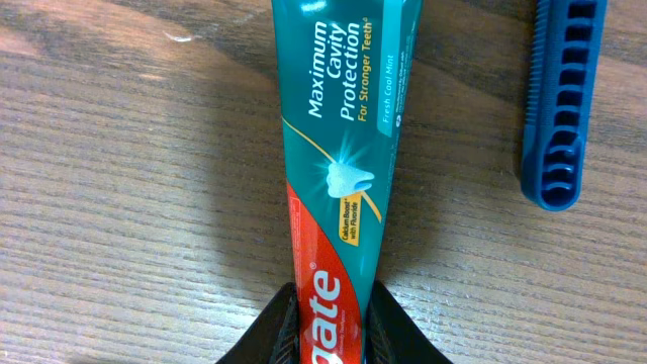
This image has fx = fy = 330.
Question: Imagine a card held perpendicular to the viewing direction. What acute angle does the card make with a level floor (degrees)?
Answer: 16

